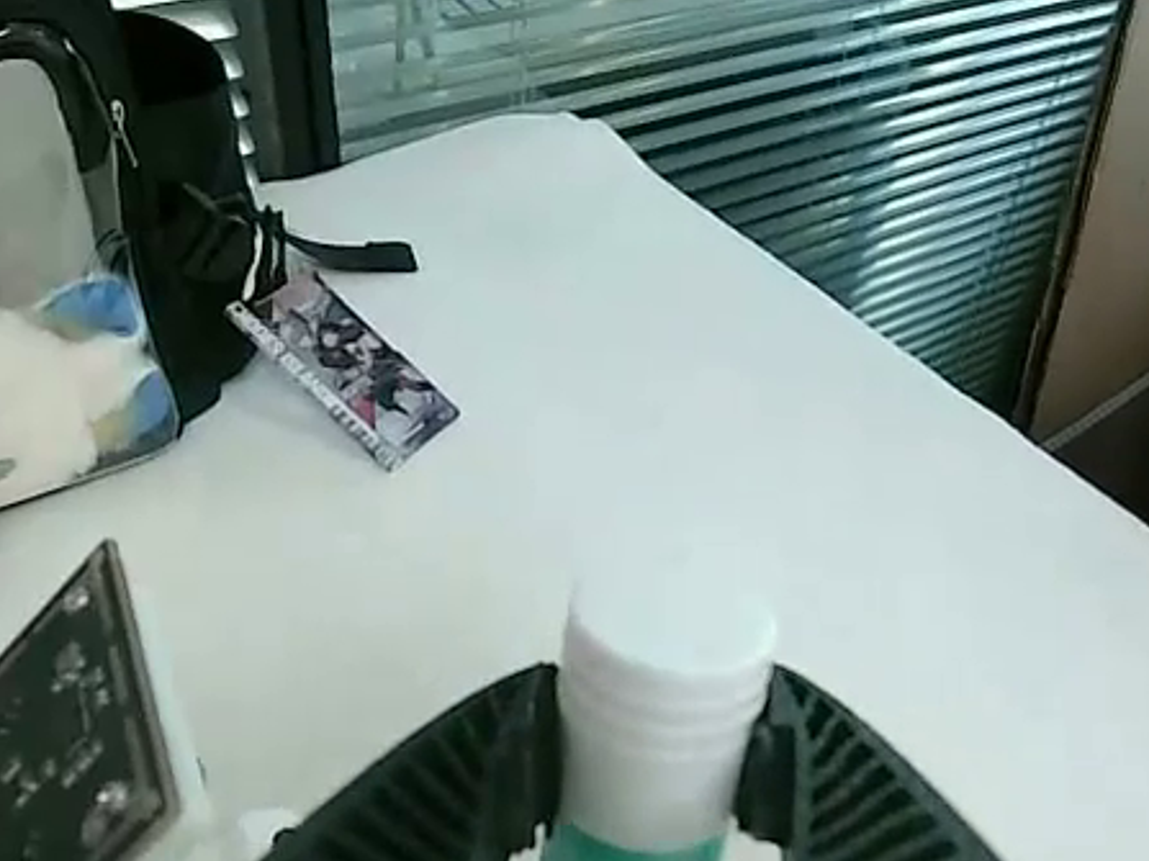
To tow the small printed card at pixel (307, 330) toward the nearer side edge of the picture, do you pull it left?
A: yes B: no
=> A
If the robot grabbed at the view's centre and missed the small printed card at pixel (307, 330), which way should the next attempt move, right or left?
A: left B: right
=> A
